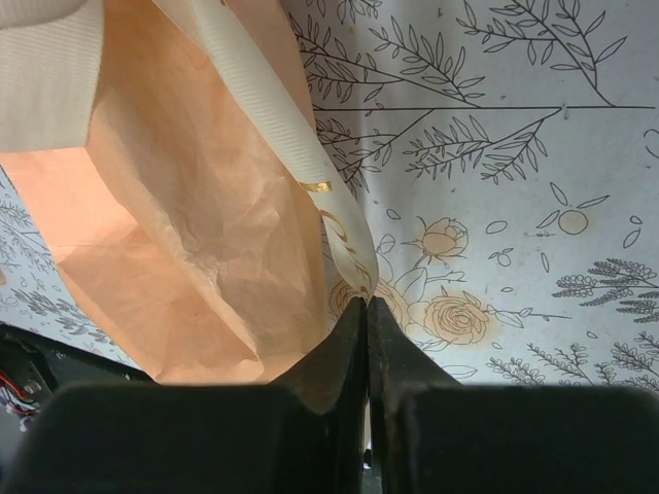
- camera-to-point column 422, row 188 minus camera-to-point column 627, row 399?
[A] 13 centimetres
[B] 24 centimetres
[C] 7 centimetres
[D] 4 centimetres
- [A]
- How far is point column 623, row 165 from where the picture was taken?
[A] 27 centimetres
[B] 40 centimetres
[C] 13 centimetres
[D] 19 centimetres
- [C]
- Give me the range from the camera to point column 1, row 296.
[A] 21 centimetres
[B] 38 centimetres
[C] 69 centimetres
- [B]
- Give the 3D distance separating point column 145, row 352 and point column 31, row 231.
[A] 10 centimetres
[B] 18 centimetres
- [B]
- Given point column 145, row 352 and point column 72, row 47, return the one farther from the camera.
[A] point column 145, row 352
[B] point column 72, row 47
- [A]
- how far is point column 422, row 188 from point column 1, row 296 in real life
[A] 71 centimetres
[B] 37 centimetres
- [B]
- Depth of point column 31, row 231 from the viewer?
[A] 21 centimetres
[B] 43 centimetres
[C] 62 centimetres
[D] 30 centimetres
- [D]
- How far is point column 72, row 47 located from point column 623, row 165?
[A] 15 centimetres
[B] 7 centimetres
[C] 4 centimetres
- [A]
